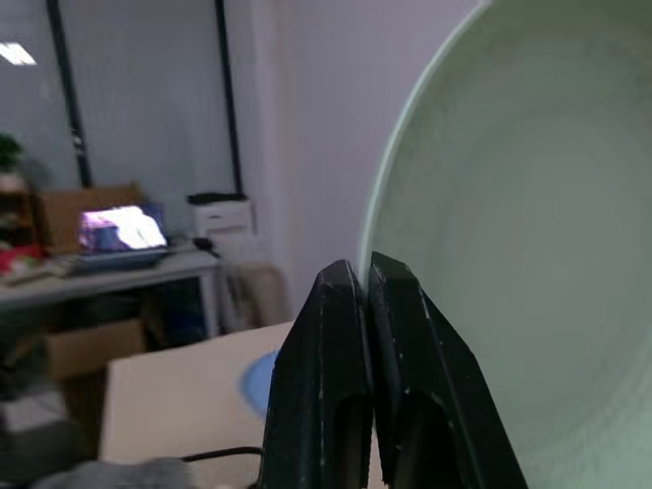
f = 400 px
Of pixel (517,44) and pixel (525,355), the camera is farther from pixel (525,355).
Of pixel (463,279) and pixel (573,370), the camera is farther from pixel (573,370).
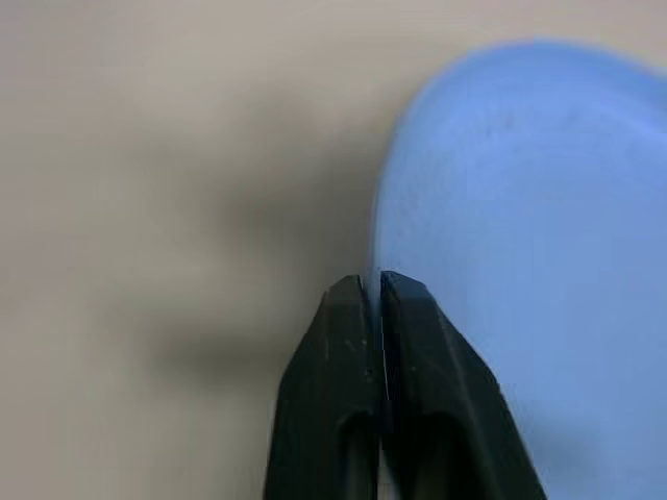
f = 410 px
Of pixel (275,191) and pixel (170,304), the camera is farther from pixel (275,191).
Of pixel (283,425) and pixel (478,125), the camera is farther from pixel (478,125).
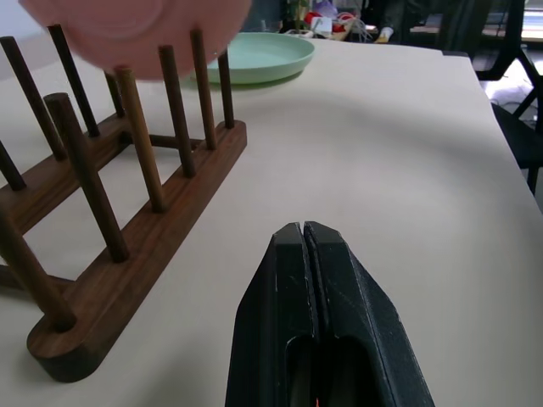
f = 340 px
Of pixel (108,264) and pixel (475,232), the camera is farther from pixel (475,232).
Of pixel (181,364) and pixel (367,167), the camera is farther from pixel (367,167).
